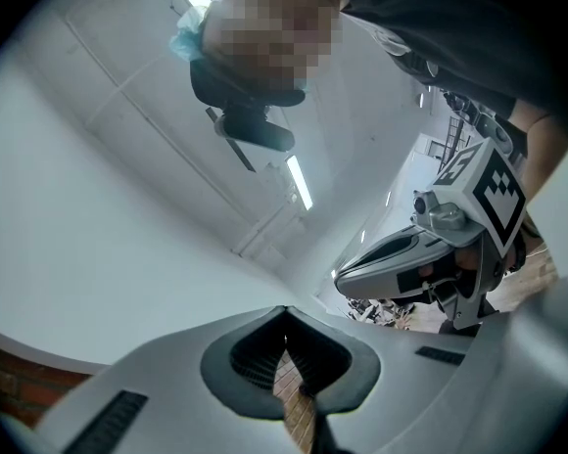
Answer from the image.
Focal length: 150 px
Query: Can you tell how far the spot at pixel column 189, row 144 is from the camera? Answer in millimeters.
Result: around 1412 millimeters
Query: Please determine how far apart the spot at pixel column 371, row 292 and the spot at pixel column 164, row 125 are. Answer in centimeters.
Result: around 203.9 centimeters
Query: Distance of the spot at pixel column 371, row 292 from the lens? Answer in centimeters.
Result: around 10.9 centimeters
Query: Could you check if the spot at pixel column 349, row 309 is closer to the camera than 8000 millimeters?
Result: yes
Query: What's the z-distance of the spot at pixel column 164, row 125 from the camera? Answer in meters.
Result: around 1.141 meters
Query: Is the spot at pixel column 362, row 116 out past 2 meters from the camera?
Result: yes
